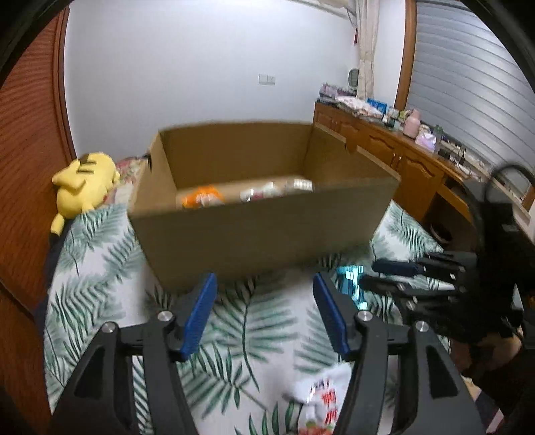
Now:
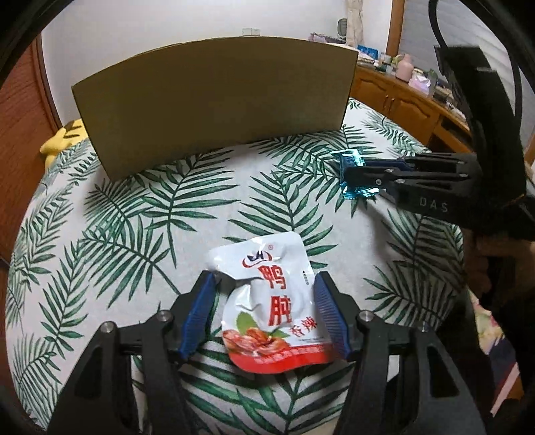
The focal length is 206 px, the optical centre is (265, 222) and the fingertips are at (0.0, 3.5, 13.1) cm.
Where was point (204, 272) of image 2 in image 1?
[283, 395]
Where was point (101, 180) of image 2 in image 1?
[152, 286]
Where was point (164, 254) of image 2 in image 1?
[247, 381]
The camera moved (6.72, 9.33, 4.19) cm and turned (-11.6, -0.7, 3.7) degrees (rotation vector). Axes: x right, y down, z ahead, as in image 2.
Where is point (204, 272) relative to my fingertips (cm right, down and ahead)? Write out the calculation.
Match in image 1: (283, 395)
Lens distortion: too large to triangulate
Depth ≈ 11.3 cm
Right of the camera ≈ -3.6 cm
Down from the camera ≈ 2.9 cm
Offset = (right, down, depth) - fingertips = (-3.6, 2.9, 11.3) - (0.0, 3.5, 13.1) = (-3.6, -0.6, -1.8) cm
Between the fingers? maybe
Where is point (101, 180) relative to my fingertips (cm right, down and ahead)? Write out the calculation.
Match in image 1: (152, 286)
Lens distortion: too large to triangulate
Depth ≈ 18.6 cm
Right of the camera ≈ -19.8 cm
Down from the camera ≈ -5.1 cm
Offset = (right, down, depth) - fingertips = (-19.8, -5.1, 18.6) - (0.0, 3.5, 13.1) = (-19.8, -8.6, 5.5) cm
Between the fingers? no
